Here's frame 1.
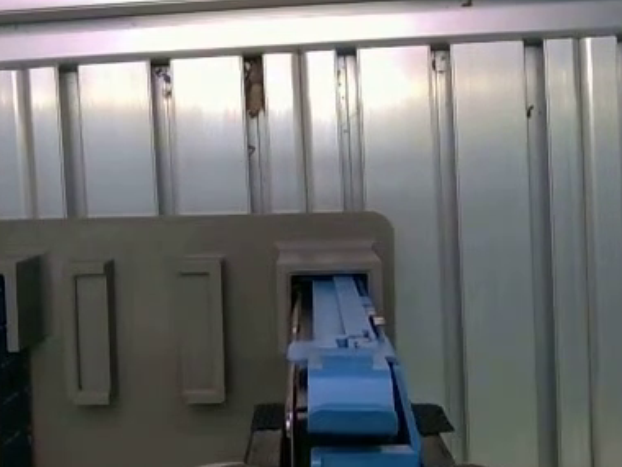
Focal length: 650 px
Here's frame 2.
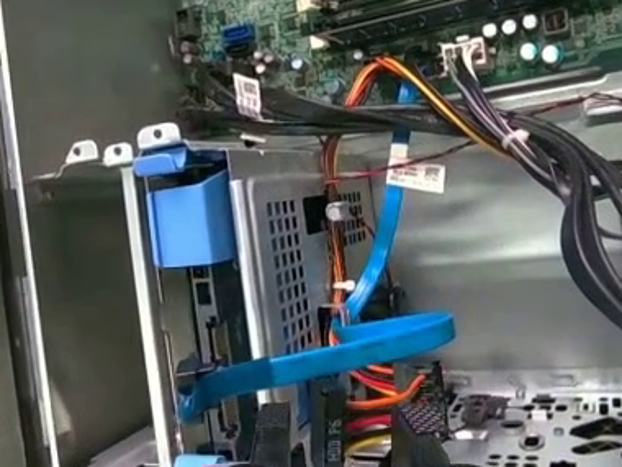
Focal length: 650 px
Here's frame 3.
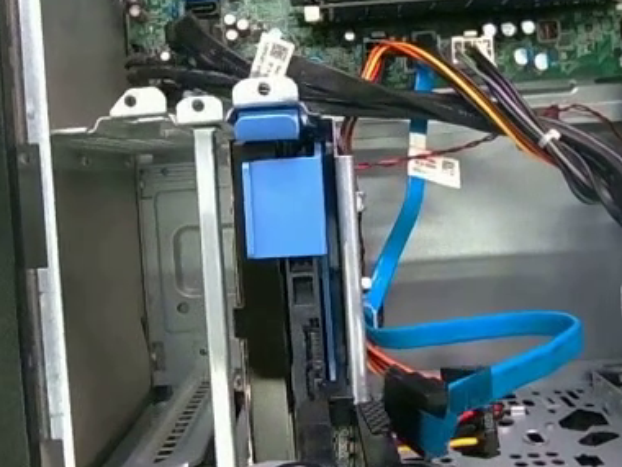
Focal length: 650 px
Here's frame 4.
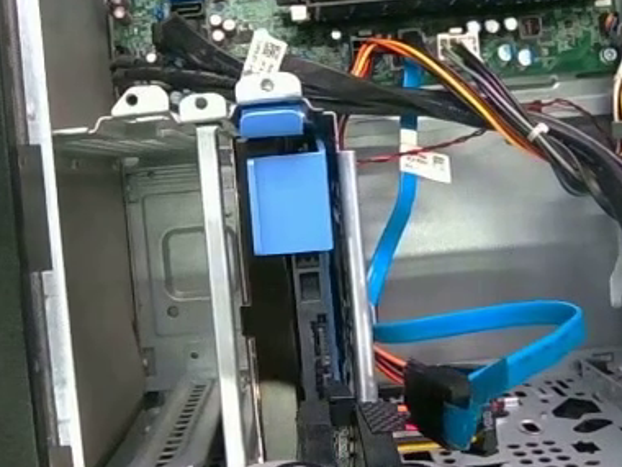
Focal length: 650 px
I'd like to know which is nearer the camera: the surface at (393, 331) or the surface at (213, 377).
the surface at (393, 331)
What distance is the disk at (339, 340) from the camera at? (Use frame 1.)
161 millimeters
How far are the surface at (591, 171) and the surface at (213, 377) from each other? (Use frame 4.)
199 millimeters
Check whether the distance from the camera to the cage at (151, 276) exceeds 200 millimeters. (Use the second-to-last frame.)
yes
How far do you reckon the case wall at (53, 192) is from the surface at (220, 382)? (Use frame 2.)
128 millimeters
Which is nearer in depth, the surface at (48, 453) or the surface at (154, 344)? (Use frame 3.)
the surface at (48, 453)
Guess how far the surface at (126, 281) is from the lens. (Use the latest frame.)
312 millimeters
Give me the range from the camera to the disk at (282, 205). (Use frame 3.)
173 millimeters
